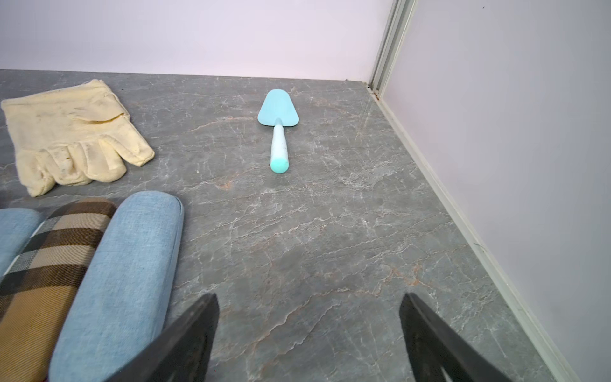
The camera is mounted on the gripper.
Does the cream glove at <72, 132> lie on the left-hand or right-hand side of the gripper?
Left.
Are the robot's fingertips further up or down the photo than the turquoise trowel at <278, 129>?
Down.
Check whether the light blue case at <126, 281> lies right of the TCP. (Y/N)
N.
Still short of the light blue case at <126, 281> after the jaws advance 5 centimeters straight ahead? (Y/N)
Y.
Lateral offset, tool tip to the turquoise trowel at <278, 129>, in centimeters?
5.0 centimeters left.
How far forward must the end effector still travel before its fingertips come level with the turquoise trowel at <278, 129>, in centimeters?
Approximately 30.6 centimeters.
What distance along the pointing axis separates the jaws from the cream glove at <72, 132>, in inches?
Approximately 10.2 inches.
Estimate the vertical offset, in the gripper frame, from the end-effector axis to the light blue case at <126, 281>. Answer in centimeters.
6.4 centimeters down.
